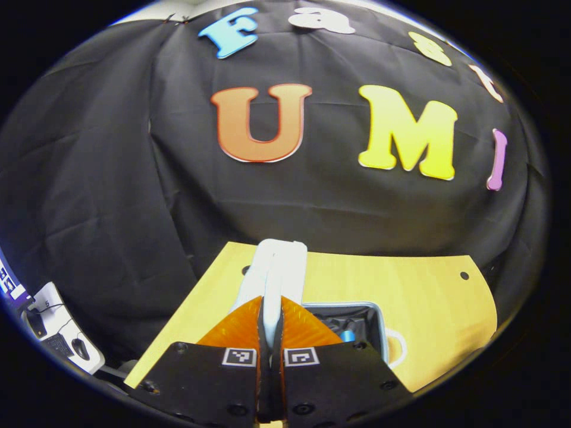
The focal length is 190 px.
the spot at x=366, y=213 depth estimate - 57.2 centimeters
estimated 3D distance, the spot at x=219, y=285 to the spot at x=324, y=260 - 35.0 centimeters
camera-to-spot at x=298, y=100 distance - 45.1 centimeters
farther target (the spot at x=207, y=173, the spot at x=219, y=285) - the spot at x=207, y=173
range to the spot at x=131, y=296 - 55.2 centimeters
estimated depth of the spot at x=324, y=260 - 61.5 centimeters
